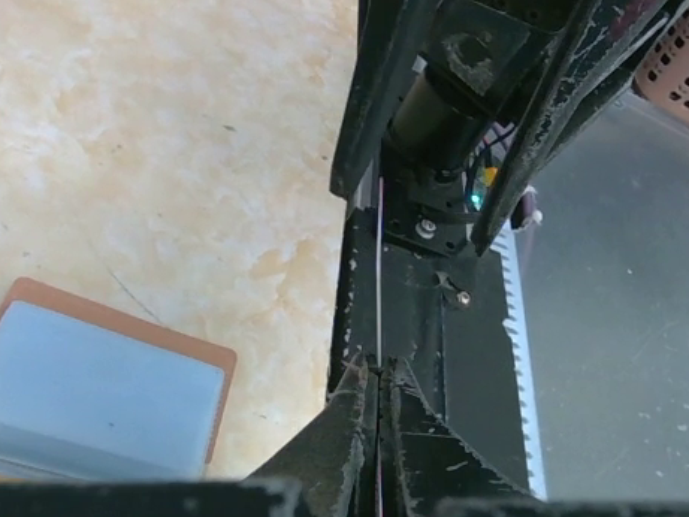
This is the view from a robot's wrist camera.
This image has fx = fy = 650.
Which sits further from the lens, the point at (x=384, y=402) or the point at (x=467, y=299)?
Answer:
the point at (x=467, y=299)
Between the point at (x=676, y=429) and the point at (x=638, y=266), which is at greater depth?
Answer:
the point at (x=638, y=266)
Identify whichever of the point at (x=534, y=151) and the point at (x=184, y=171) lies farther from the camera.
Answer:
the point at (x=184, y=171)
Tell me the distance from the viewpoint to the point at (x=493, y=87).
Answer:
approx. 38.5cm
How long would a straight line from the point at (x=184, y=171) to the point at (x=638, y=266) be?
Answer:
approx. 38.0cm
